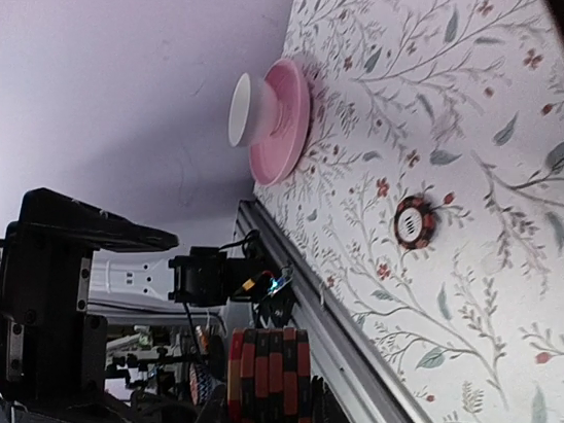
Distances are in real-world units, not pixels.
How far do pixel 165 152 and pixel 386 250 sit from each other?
47.9cm

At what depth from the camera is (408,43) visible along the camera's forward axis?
286 mm

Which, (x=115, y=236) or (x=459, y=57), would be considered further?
(x=459, y=57)

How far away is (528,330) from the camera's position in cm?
17.0

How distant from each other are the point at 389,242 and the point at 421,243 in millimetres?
52

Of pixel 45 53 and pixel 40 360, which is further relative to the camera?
pixel 45 53

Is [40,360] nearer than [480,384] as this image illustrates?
Yes

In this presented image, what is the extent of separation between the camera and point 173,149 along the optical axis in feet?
2.099

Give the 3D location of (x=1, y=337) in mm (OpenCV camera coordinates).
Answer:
(-147, 66, 135)

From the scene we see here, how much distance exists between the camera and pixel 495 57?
0.658 feet

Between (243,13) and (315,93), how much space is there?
26.1cm

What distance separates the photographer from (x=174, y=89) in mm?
593

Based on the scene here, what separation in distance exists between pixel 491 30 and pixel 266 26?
48.5 centimetres

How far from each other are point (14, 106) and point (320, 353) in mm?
652

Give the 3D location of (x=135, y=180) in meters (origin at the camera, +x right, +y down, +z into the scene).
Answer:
(-0.283, -0.061, 0.638)

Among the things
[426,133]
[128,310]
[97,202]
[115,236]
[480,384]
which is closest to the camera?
[115,236]

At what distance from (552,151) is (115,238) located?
242 mm

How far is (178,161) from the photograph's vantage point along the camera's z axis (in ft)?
2.140

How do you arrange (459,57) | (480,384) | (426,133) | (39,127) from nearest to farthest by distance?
(480,384) < (459,57) < (426,133) < (39,127)

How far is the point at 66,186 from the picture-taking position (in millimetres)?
594

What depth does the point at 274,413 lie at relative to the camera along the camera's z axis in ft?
0.241

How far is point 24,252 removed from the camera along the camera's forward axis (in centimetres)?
14.2

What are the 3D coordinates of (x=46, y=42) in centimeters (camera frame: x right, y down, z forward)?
(-40.6, -29.8, 46.7)
